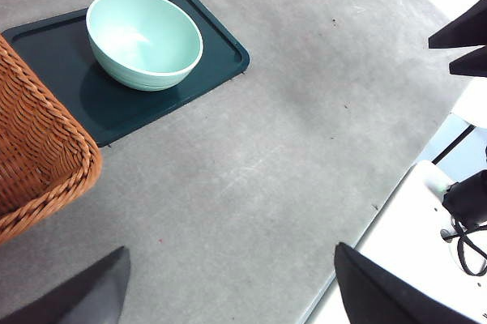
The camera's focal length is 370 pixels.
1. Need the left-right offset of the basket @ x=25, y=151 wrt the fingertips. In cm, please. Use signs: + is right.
-18.6
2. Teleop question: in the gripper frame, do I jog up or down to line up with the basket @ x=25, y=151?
down
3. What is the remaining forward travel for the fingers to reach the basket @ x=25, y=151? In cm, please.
20.8
